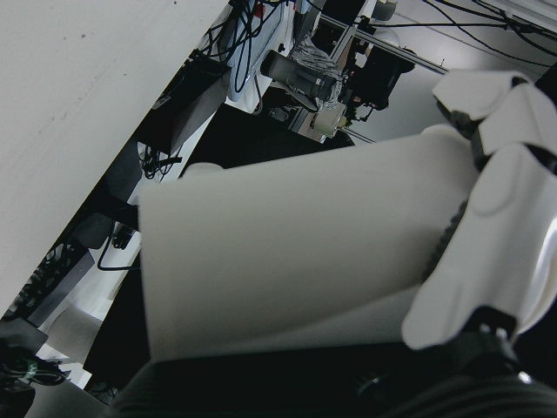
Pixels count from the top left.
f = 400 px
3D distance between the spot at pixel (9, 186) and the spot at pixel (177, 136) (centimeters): 34
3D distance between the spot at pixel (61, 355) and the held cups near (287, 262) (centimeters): 87
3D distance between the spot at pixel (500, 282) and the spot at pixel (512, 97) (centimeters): 5
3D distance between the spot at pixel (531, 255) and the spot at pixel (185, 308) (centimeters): 8
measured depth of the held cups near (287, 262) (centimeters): 11
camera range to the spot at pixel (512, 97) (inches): 4
